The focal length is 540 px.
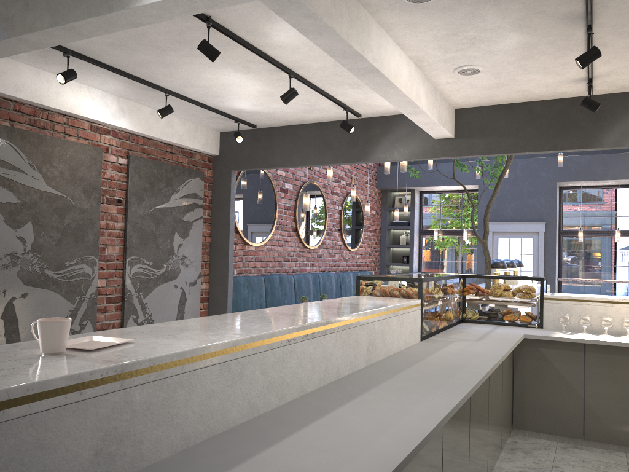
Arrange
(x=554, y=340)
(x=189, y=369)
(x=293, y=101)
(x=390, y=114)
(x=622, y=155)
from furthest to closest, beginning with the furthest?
1. (x=622, y=155)
2. (x=390, y=114)
3. (x=293, y=101)
4. (x=554, y=340)
5. (x=189, y=369)

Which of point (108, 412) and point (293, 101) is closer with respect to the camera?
point (108, 412)

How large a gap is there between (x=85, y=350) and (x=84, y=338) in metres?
0.18

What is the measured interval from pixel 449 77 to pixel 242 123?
2.75 metres

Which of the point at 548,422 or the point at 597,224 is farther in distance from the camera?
the point at 597,224

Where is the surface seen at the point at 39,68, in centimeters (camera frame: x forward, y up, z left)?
(471, 149, 238)

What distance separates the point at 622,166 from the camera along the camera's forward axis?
1014 centimetres

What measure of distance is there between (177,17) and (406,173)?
839 cm

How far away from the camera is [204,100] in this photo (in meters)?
5.57

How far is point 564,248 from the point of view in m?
11.2

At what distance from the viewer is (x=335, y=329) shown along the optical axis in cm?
260

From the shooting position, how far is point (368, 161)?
19.9 feet

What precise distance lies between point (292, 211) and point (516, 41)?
17.9 feet

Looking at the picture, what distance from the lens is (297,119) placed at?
20.5 ft

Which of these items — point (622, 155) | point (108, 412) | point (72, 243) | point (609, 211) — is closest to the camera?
point (108, 412)

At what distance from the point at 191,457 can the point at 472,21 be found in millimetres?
3180

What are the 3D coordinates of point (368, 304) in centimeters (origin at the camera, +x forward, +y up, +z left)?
(337, -39, -34)

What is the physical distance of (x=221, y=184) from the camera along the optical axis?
6.97 metres

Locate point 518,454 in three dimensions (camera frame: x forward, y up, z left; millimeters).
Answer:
(4066, -1592, -1525)

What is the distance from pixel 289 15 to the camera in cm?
286

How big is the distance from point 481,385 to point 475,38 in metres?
2.37

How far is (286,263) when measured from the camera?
8778 millimetres

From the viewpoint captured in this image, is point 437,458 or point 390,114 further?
point 390,114
